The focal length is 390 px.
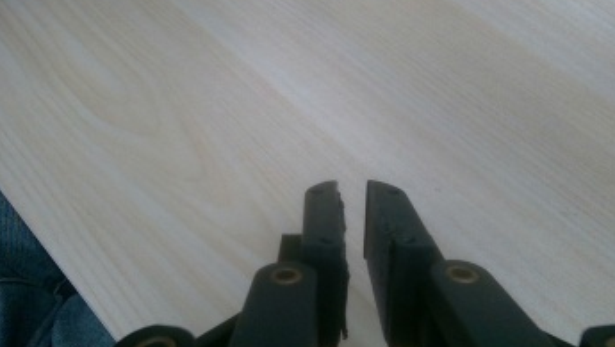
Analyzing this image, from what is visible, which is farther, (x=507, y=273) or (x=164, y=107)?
(x=164, y=107)

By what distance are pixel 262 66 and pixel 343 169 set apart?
0.059 meters

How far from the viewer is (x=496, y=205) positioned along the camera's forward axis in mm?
135

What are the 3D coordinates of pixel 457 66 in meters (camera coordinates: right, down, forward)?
(0.061, -0.044, 0.158)

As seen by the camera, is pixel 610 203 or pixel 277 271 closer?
pixel 277 271

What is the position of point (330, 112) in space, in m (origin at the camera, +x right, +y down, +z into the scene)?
(0.009, -0.024, 0.156)

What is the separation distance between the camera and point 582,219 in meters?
0.134

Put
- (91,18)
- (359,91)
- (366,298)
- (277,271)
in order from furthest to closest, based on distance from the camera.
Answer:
(91,18) > (359,91) > (366,298) > (277,271)

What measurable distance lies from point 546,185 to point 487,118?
0.033 meters

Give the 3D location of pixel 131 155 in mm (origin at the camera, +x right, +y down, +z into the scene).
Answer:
(-72, -7, 160)

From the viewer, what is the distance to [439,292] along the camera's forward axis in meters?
0.064

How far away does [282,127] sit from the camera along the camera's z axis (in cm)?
15.7

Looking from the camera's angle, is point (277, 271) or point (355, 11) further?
point (355, 11)

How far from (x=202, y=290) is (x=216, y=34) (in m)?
0.111

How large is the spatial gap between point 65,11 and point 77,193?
0.314ft

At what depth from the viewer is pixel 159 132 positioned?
162 millimetres

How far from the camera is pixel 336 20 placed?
172mm

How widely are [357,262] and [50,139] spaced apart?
0.140 m

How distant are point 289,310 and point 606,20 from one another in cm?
17.6

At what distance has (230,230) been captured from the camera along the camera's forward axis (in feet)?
0.466

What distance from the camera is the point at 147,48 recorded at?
0.584ft

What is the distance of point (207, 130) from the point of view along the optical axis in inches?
6.31

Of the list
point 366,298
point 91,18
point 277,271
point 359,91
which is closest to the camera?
point 277,271
